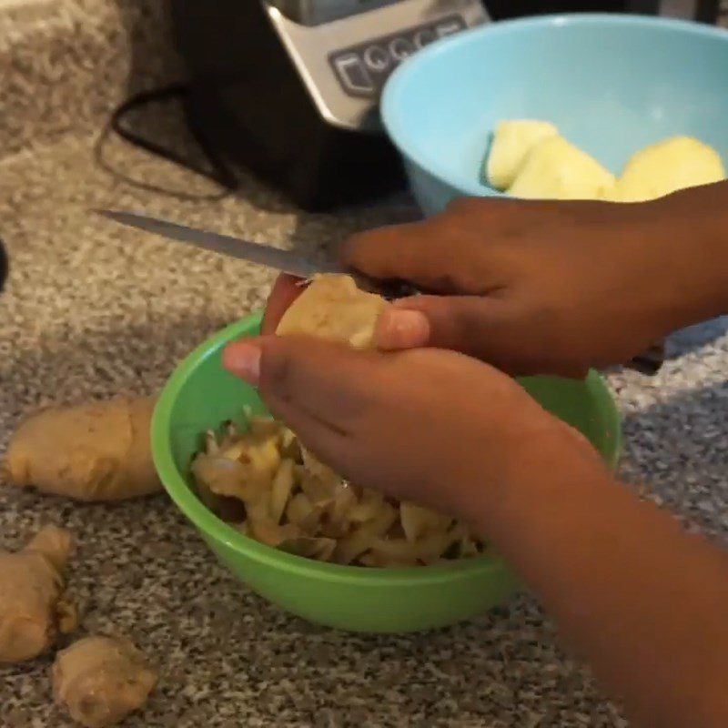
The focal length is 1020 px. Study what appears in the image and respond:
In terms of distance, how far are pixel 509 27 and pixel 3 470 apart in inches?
18.8

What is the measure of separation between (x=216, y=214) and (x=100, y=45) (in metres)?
0.18

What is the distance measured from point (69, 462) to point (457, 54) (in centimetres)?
41

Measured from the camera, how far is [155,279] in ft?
2.50

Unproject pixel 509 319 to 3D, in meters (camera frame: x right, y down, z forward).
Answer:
(0.06, -0.02, 0.44)

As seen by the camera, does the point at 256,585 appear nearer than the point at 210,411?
Yes

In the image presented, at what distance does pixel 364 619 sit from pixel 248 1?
0.47 metres

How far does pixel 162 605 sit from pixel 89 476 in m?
0.08

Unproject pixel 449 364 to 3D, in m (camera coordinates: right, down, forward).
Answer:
(0.03, 0.00, 0.40)

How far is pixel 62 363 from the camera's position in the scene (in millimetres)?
684

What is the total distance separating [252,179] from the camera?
867 mm

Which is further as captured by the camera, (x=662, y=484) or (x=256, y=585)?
(x=662, y=484)

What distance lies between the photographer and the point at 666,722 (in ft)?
1.06

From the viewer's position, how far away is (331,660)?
500 millimetres

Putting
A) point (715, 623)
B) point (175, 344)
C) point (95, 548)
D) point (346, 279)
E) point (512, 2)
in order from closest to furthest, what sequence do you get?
point (715, 623)
point (346, 279)
point (95, 548)
point (175, 344)
point (512, 2)

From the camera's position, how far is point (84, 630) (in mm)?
511

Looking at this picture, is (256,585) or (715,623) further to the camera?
(256,585)

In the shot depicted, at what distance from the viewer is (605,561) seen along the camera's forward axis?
0.34m

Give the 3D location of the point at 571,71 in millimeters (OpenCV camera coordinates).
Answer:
(160, -226, 791)

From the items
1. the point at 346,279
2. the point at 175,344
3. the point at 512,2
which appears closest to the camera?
the point at 346,279

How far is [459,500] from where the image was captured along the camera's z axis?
38 centimetres

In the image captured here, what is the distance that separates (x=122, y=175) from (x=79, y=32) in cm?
12

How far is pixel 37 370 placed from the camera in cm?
68
